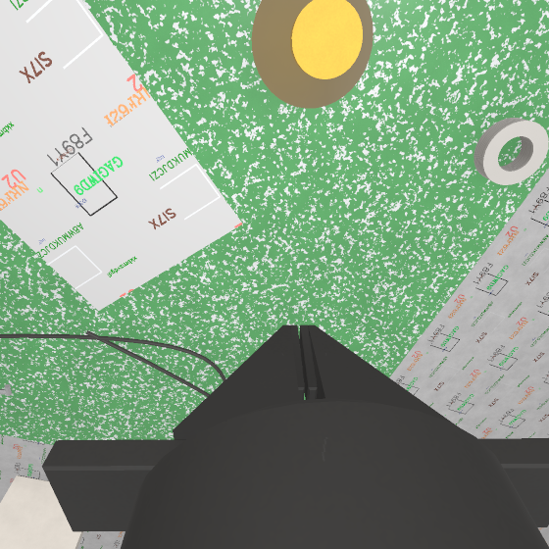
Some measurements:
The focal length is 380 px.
The gap between the jaw tips and the bottle is about 4.9 inches.
The lateral correction needed for the roll of tape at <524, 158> is to the right.
The sheet of paper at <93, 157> is positioned to the gripper's left.
The in-plane displacement between the gripper axis and the surface at <485, 40> amounts to 7.0 inches right and 3.3 inches up.
Looking down the gripper's axis, the fingertips are behind the roll of tape by 10.8 inches.
Straight-line range from the fingertips to the surface at <11, 190>: 15.4 inches.
